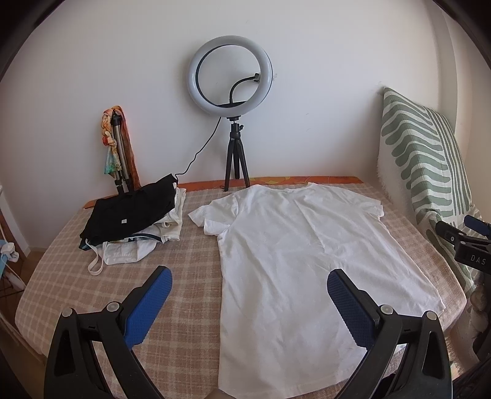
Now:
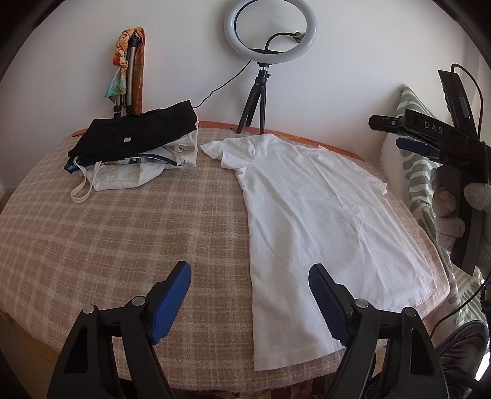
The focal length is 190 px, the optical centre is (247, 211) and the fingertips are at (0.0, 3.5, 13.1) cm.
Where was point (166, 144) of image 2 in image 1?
[155, 222]
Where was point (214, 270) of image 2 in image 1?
[193, 329]
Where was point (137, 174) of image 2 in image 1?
[136, 250]
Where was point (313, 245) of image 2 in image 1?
[282, 301]
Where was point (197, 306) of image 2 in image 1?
[179, 355]
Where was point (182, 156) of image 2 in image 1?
[166, 234]
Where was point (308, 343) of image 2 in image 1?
[261, 389]
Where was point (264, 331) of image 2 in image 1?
[226, 377]
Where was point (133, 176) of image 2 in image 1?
[133, 252]
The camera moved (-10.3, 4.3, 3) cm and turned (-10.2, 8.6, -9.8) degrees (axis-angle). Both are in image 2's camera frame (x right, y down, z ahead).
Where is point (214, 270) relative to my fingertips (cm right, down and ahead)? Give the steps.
In image 1: (193, 329)
Lens distortion: too large to triangulate
Estimated depth ≈ 21.0 cm
Right of the camera ≈ -3.7 cm
Down from the camera ≈ 6.9 cm
Offset = (right, down, depth) - fingertips = (-3.7, 6.9, 21.0) - (0.0, 3.5, 13.1) = (-3.7, 3.4, 7.9) cm
If I closed now, would that point be between the fingertips? no
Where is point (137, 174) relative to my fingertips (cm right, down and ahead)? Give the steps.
In image 1: (136, 250)
Lens distortion: too large to triangulate
Estimated depth ≈ 28.2 cm
Right of the camera ≈ -18.9 cm
Down from the camera ≈ -6.4 cm
Offset = (right, down, depth) - fingertips = (-18.9, -6.4, 28.2) - (0.0, 3.5, 13.1) = (-18.9, -9.9, 15.1) cm
If I closed now, would that point be between the fingertips? no
